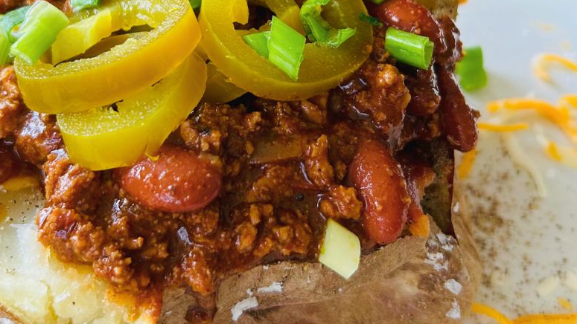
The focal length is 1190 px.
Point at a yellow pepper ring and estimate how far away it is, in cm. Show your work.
Pixel: (117, 59)
Opposite edges: (24, 100), (192, 10)
Size in pixels = √((192 − 24)² + (100 − 10)²) = 191 px
True size ≈ 2.9 cm
Depth = focal length × true size ÷ size in pixels = 1190 × 2.9 ÷ 191 = 18.1 cm
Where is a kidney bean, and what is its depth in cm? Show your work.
Pixel: (380, 192)
Opposite edges: (370, 137), (389, 242)
Size in pixels = √((389 − 370)² + (242 − 137)²) = 107 px
True size ≈ 1.6 cm
Depth = focal length × true size ÷ size in pixels = 1190 × 1.6 ÷ 107 = 17.8 cm
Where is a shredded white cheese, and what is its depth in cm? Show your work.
Pixel: (523, 161)
Opposite edges: (502, 131), (546, 195)
Size in pixels = √((546 − 502)² + (195 − 131)²) = 78 px
True size ≈ 1.5 cm
Depth = focal length × true size ÷ size in pixels = 1190 × 1.5 ÷ 78 = 22.9 cm
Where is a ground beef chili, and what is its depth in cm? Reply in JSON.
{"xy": [210, 157], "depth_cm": 17.7}
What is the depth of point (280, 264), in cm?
18.2
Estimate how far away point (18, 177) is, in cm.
19.0
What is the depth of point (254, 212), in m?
0.178
